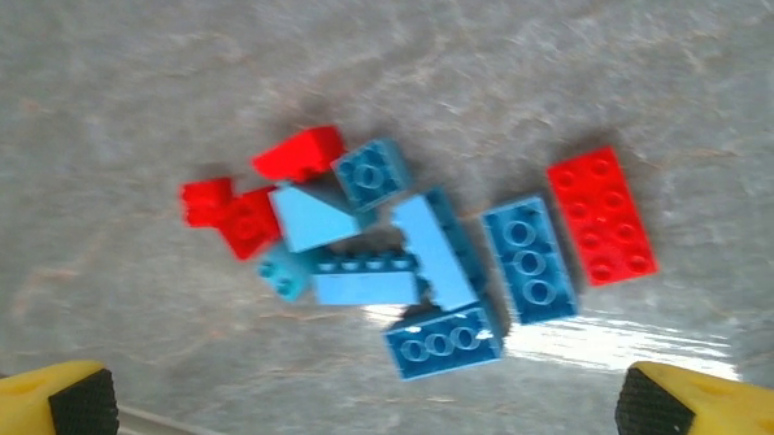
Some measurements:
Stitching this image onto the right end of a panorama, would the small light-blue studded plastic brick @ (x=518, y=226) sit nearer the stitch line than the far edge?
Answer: no
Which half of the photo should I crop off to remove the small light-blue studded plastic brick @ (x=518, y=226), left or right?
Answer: right
